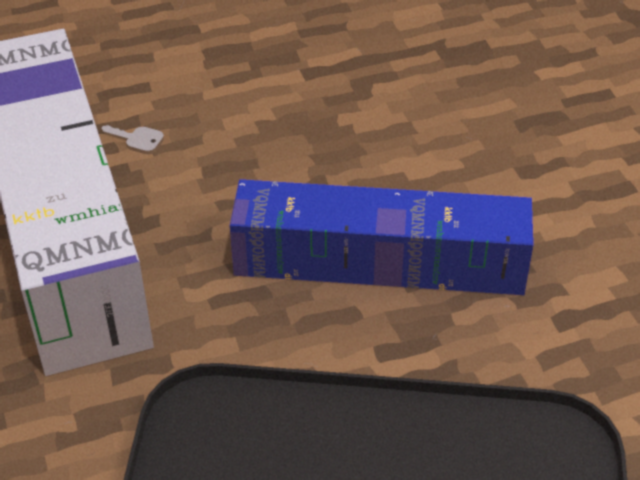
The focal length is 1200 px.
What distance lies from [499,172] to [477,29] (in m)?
0.158

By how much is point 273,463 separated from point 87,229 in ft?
0.535

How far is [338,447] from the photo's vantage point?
0.646 m

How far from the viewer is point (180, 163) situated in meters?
0.807

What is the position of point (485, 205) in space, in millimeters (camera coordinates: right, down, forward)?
(98, -21, 713)

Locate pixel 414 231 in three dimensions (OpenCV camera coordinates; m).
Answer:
(0.055, -0.005, 0.698)

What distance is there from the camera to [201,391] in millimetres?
672

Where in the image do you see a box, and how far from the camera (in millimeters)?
(382, 236), 698 millimeters

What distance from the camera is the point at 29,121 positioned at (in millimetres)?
722

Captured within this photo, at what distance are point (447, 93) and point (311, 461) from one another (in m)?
0.325

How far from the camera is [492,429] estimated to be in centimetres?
65.4

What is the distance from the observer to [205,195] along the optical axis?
785 mm

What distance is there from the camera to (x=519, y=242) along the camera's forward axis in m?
0.692

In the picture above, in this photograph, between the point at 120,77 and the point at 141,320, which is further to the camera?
the point at 120,77

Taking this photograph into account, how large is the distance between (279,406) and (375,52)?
329 millimetres

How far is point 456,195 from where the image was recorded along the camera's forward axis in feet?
2.359

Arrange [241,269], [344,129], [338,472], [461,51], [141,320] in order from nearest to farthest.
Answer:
[338,472]
[141,320]
[241,269]
[344,129]
[461,51]

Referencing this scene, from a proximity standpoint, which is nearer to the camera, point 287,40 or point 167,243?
point 167,243
